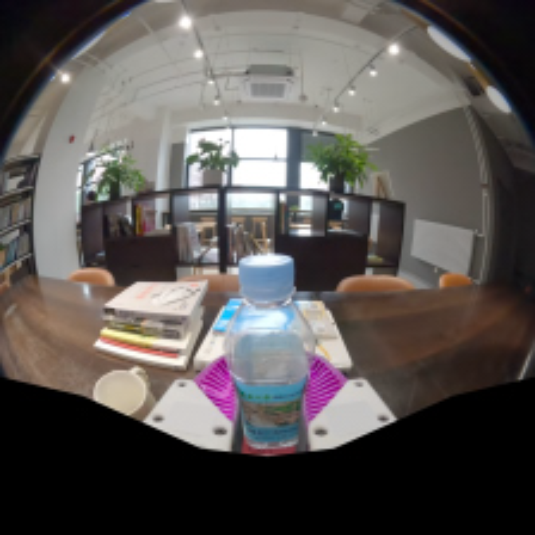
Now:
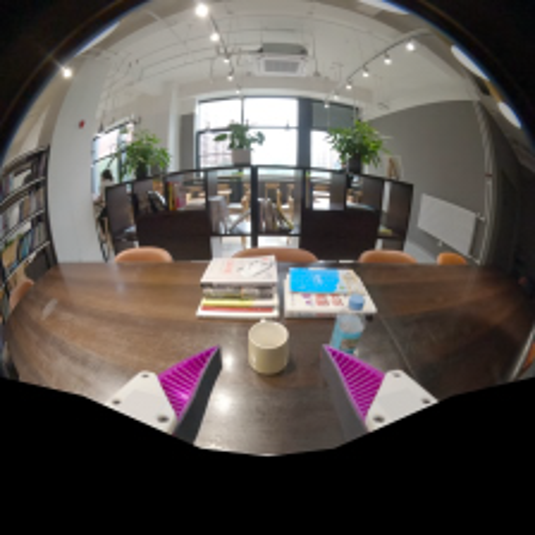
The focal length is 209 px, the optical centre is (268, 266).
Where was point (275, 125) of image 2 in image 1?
[263, 156]
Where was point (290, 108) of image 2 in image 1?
[279, 139]
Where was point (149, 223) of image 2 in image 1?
[116, 247]
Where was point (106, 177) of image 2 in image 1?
[89, 199]
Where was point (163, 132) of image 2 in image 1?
[153, 160]
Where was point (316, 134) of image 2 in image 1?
[305, 166]
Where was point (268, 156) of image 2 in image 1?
hidden
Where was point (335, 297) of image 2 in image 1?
hidden
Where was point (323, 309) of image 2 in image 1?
hidden
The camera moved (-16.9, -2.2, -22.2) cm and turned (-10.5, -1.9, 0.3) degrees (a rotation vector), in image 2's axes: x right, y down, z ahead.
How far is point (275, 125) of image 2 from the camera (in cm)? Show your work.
Same point in image 1: (263, 156)
Lens distortion: too large to triangulate
Depth: about 501.0 cm
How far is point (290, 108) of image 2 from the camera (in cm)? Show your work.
Same point in image 1: (279, 139)
Lens distortion: too large to triangulate
Depth: about 477.6 cm
